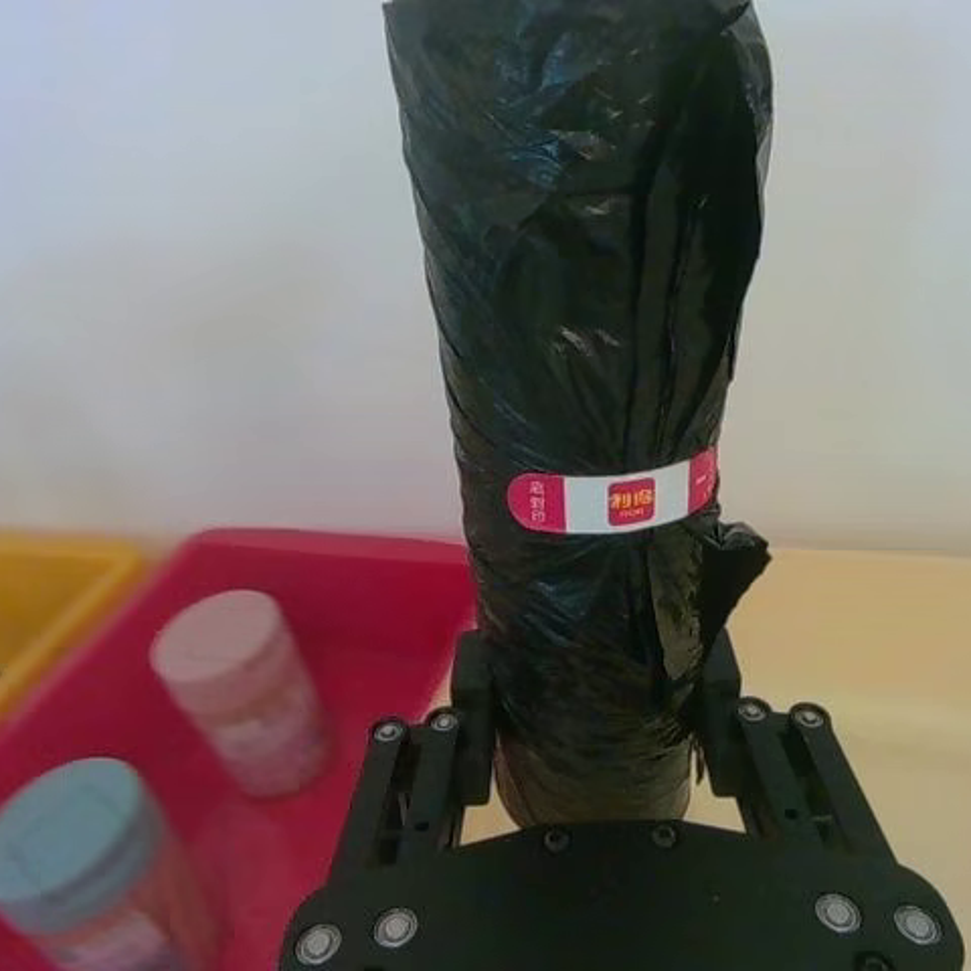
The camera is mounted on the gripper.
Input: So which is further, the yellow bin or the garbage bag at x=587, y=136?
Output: yellow bin
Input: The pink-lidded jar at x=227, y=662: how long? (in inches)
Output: 3.5
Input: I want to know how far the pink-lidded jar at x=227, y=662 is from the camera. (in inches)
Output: 12.0
